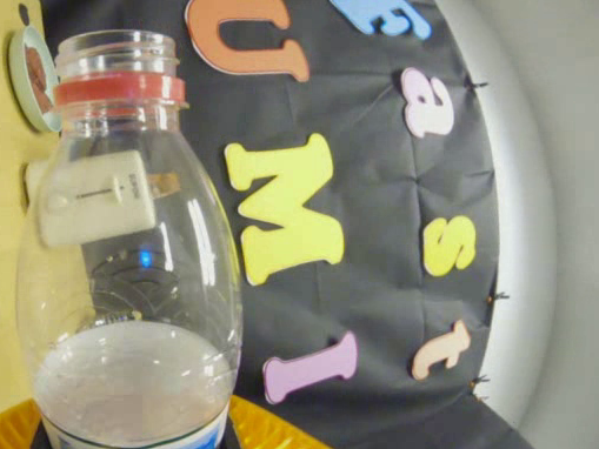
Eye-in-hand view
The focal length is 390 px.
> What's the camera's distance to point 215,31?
0.847m
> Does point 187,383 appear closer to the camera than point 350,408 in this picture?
yes
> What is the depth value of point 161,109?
0.087m
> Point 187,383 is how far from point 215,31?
0.979m
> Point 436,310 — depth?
1.218m
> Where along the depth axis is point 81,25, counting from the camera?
0.692m
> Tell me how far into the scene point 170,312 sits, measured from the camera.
0.081m
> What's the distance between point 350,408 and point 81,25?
1.393m
